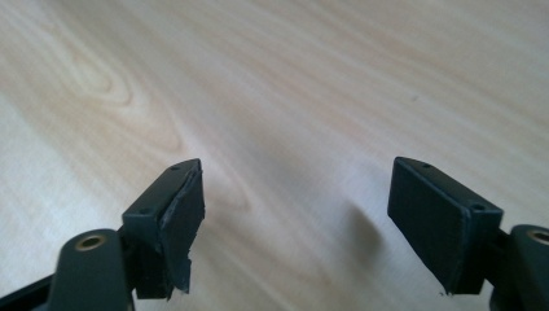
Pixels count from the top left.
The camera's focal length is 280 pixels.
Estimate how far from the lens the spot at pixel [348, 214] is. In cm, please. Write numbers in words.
Eleven centimetres

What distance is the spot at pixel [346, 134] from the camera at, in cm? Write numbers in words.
Thirteen centimetres

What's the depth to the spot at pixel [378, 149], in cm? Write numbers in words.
Thirteen centimetres

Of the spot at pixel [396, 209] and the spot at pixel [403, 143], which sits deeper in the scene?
The spot at pixel [403, 143]

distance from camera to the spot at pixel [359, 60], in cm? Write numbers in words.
Fifteen centimetres

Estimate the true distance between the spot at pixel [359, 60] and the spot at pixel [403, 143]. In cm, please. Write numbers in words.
Five centimetres

